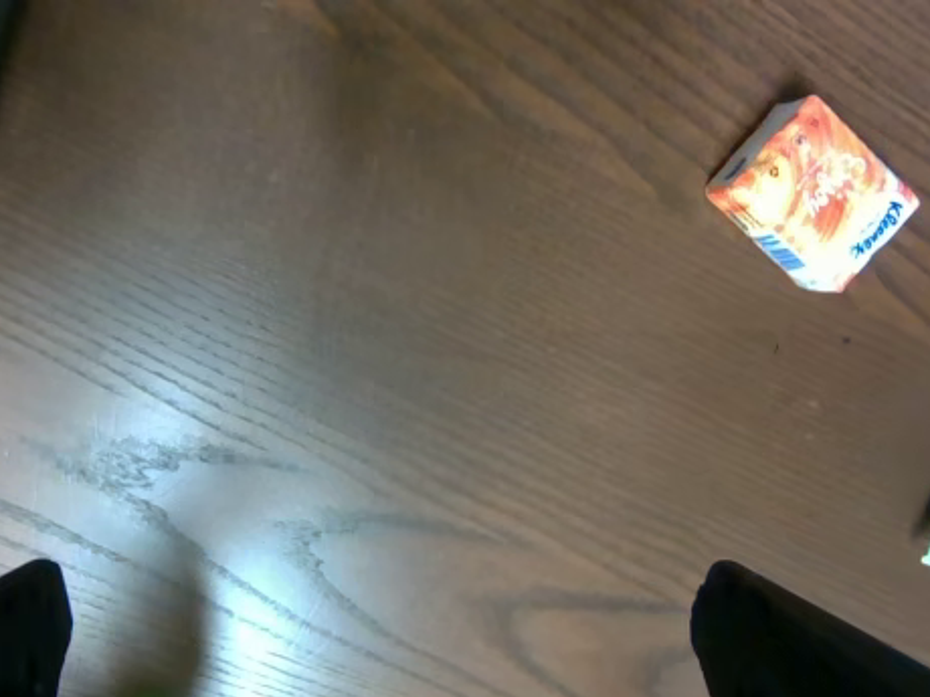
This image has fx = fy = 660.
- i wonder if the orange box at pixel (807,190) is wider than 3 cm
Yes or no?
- Yes.
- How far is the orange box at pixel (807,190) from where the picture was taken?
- 0.278 m.
